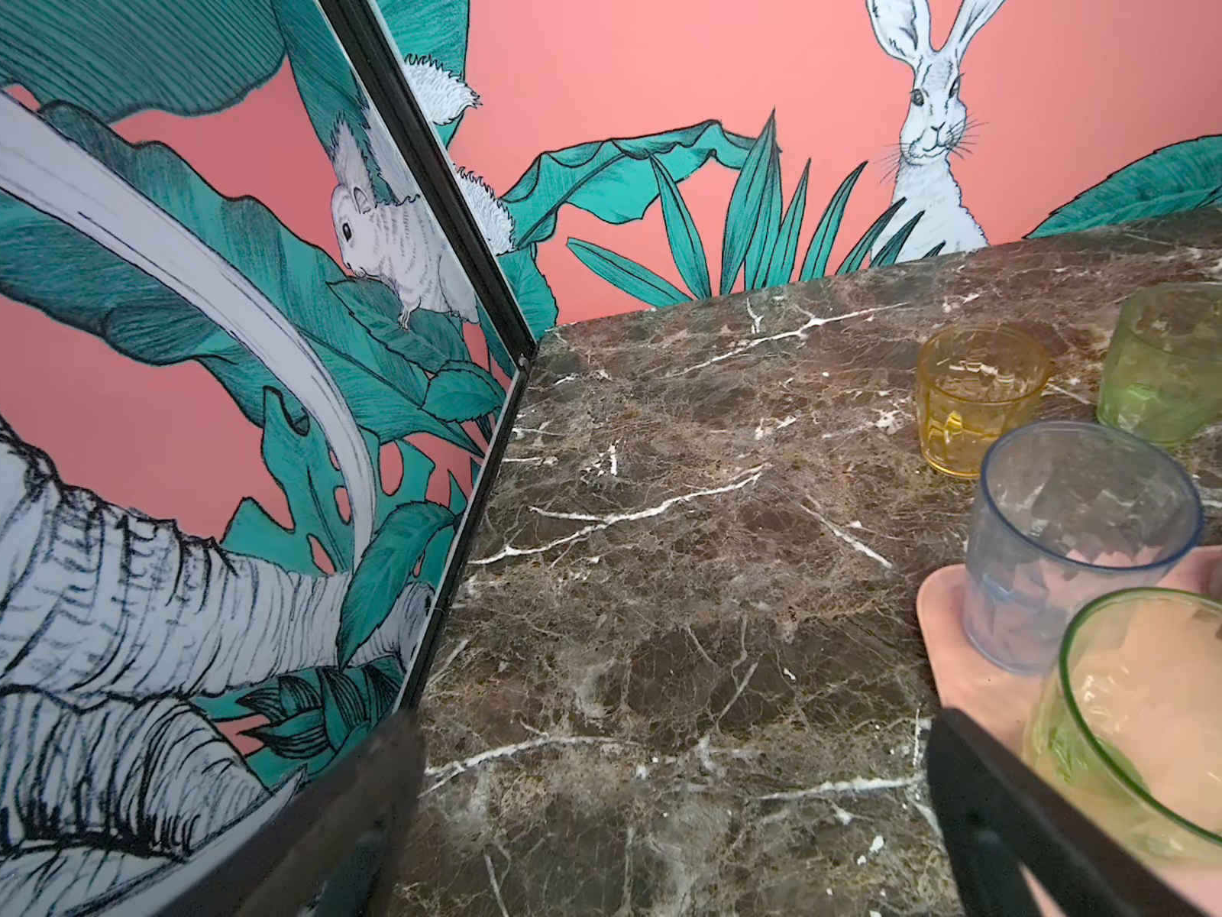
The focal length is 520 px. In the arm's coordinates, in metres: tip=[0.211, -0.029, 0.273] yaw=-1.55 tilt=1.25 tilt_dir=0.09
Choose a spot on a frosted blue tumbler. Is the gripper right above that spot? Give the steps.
Frosted blue tumbler: at (1084, 517)
Going straight down, the gripper lands at: (769, 903)
Offset right in the picture ≈ 0.193 m
Offset up in the picture ≈ 0.132 m
Picture right, in the arm's axes = (cos(yaw), sin(yaw)) = (cos(-1.55), sin(-1.55)) = (0.021, -1.000)
Picture up, in the arm's axes = (-sin(yaw), cos(yaw)) = (1.000, 0.021)
Move = offset right × picture right + offset up × picture up = 0.193 × (0.021, -1.000) + 0.132 × (1.000, 0.021) = (0.136, -0.190) m
Target = tip + move = (0.211, -0.029) + (0.136, -0.190) = (0.347, -0.219) m
Distance to move = √(0.136² + (-0.190)²) = 0.234 m
Lined up (within 0.02 m)? 0.234 ≥ 0.02, so no
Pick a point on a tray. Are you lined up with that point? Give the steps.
Tray: at (977, 679)
Going straight down, the gripper lands at: (769, 903)
Offset right in the picture ≈ 0.144 m
Offset up in the picture ≈ 0.095 m
Picture right, in the arm's axes = (cos(yaw), sin(yaw)) = (cos(-1.55), sin(-1.55)) = (0.021, -1.000)
Picture up, in the arm's axes = (-sin(yaw), cos(yaw)) = (1.000, 0.021)
Move = offset right × picture right + offset up × picture up = 0.144 × (0.021, -1.000) + 0.095 × (1.000, 0.021) = (0.098, -0.142) m
Target = tip + move = (0.211, -0.029) + (0.098, -0.142) = (0.309, -0.171) m
Distance to move = √(0.098² + (-0.142)²) = 0.173 m
Lined up (within 0.02 m)? 0.173 ≥ 0.02, so no
